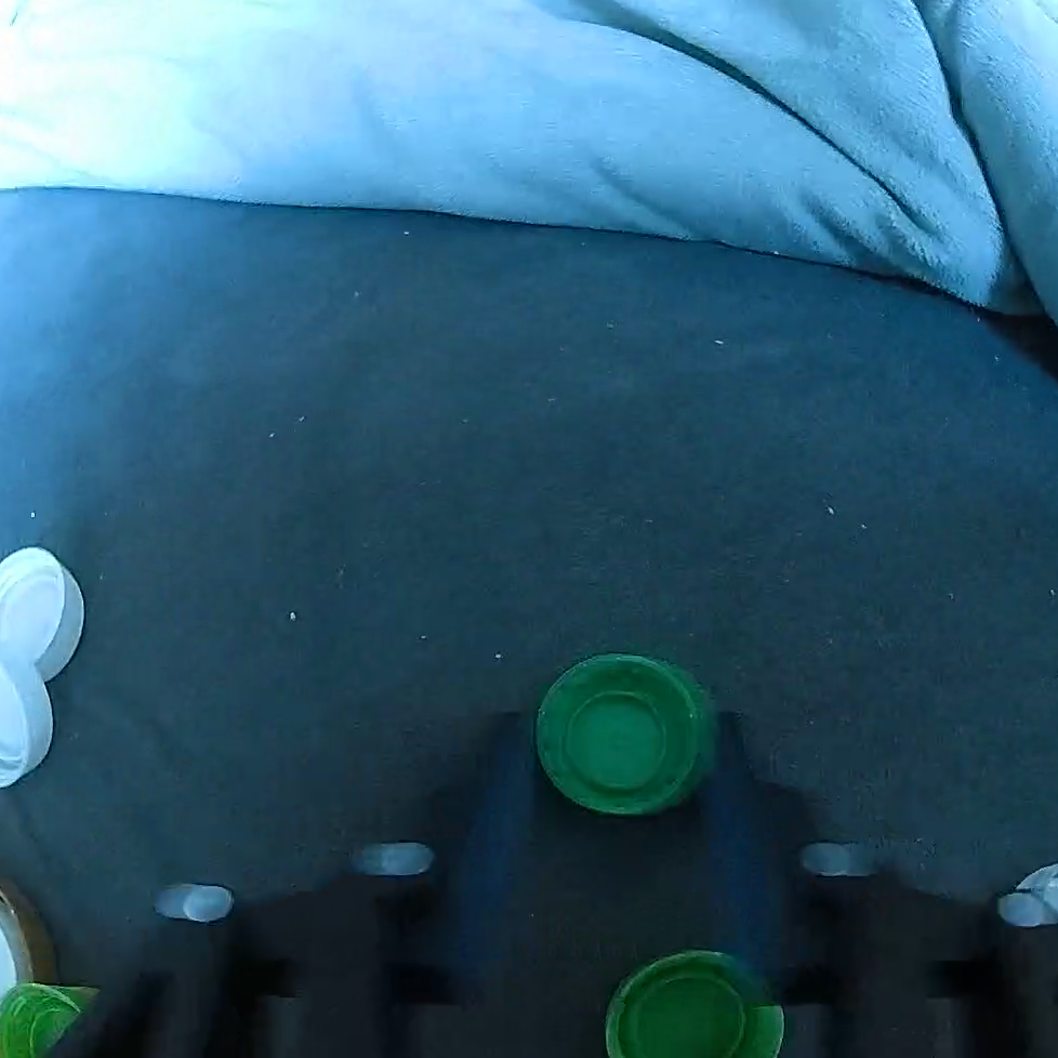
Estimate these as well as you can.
Prompt: Does dragging the brighter green cap @ (695, 1029) rightward take it away from the middle of the image?
Response: yes

Prompt: If the image is revealed gradually from the bottom up, which of the brighter green cap @ (695, 1029) or the dark green bottle cap @ (624, 735) appears last?
Response: the dark green bottle cap

